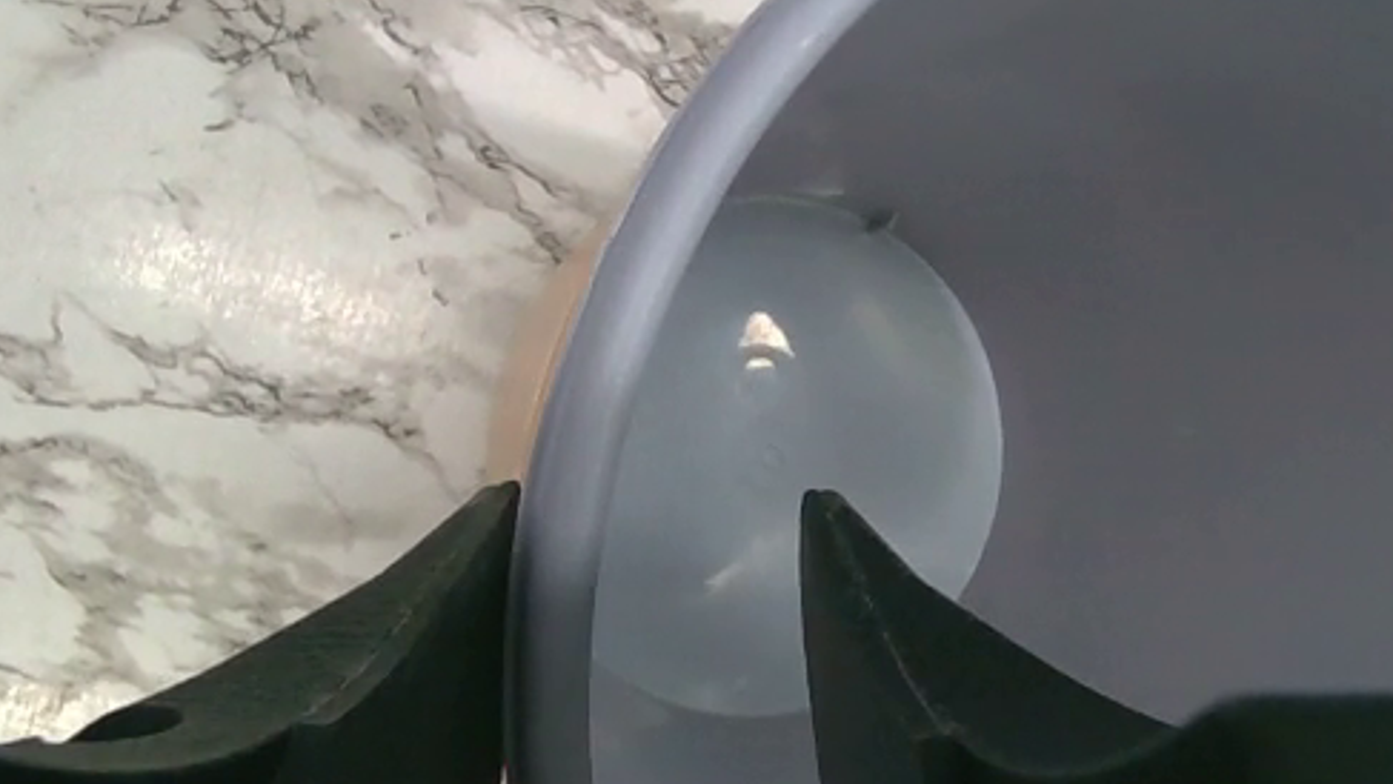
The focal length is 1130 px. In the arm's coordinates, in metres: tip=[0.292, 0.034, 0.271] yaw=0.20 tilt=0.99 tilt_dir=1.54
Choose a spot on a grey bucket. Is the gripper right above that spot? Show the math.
Grey bucket: at (1222, 70)
Going straight down, the gripper lands at: (450, 481)
Offset right in the image ≈ 0.112 m
Offset up in the image ≈ 0.078 m
Image right, in the arm's axes = (cos(yaw), sin(yaw)) = (cos(0.20), sin(0.20)) = (0.980, 0.199)
Image up, in the arm's axes = (-sin(yaw), cos(yaw)) = (-0.199, 0.980)
Move = offset right × image right + offset up × image up = 0.112 × (0.980, 0.199) + 0.078 × (-0.199, 0.980) = (0.094, 0.099) m
New position = tip + move = (0.292, 0.034) + (0.094, 0.099) = (0.386, 0.133) m
Length of the move = √(0.094² + 0.099²) = 0.137 m
Lined up (within 0.02 m)? 0.137 ≥ 0.02, so no
